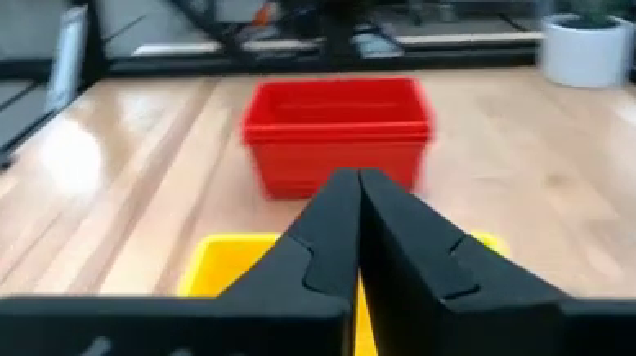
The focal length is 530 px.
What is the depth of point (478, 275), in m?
0.062
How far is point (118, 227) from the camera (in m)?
0.413
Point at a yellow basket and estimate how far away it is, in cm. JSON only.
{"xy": [229, 252], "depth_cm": 26.4}
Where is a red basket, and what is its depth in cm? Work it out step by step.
Pixel: (324, 126)
Edge pixels: (246, 142), (430, 134)
Apparent size = sqrt((430 - 246)**2 + (142 - 134)**2) = 184 px
Actual size ~ 14.4 cm
Depth = focal length * actual size / apparent size = 530 * 14.4 / 184 = 41.5 cm
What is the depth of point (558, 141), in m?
0.510
